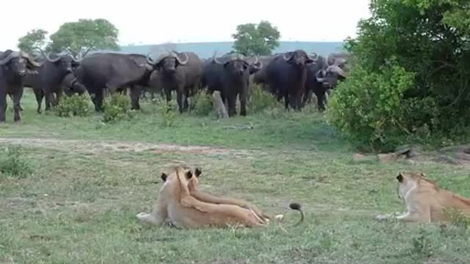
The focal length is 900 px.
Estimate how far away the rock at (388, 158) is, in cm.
1519.5
